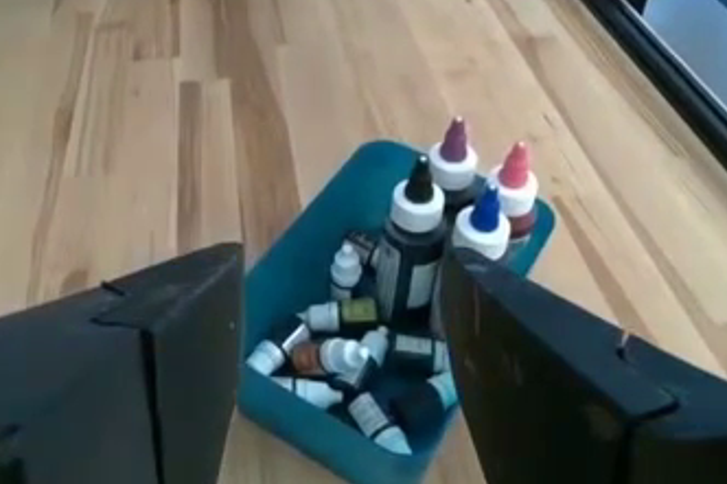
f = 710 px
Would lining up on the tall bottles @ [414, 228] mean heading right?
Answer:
yes
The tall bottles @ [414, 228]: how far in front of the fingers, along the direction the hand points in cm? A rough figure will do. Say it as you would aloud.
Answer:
twenty-four centimetres
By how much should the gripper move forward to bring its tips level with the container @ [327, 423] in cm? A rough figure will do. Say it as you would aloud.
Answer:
sixteen centimetres
